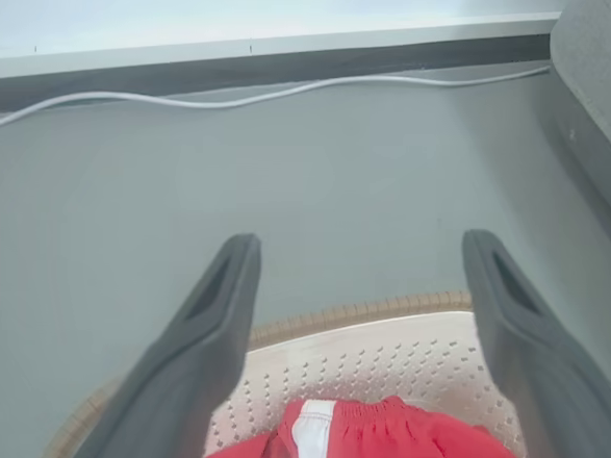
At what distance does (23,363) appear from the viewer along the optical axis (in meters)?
0.43

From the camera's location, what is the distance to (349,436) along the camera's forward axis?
0.32 meters

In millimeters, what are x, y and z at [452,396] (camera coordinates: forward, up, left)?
(358, -120, -106)

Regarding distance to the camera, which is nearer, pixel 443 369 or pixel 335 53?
pixel 443 369

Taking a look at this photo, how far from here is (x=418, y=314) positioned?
0.30 meters

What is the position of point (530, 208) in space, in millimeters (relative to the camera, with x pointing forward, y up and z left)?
(538, 23, -251)

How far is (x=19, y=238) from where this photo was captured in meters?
0.50

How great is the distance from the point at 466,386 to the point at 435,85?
0.42 meters

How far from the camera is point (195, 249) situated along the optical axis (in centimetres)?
49.6

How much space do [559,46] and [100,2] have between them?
1.522 feet

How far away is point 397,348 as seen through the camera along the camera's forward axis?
32.1 cm

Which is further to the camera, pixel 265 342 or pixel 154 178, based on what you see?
pixel 154 178

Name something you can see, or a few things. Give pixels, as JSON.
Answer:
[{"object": "white cable", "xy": [141, 98]}]

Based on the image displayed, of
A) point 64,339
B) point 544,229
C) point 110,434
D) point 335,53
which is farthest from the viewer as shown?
point 335,53

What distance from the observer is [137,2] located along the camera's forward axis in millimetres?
514

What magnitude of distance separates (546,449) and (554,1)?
2.312 feet

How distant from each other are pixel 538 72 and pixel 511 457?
0.54 meters

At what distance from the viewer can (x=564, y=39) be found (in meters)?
0.48
